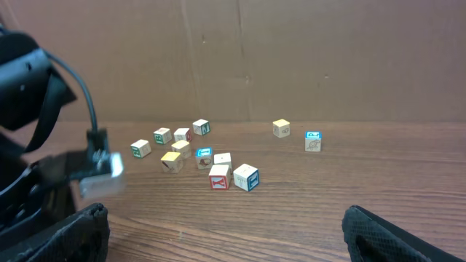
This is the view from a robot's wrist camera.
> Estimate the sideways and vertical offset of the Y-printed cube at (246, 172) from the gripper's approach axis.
The sideways and vertical offset from the gripper's axis to the Y-printed cube at (246, 172) is 0.9 in right and 6.0 in down.
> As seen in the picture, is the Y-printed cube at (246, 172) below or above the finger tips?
In the picture, the Y-printed cube at (246, 172) is above the finger tips.
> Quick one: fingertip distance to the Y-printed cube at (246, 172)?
Measured at the fingertips, my distance to the Y-printed cube at (246, 172) is 11.6 in.
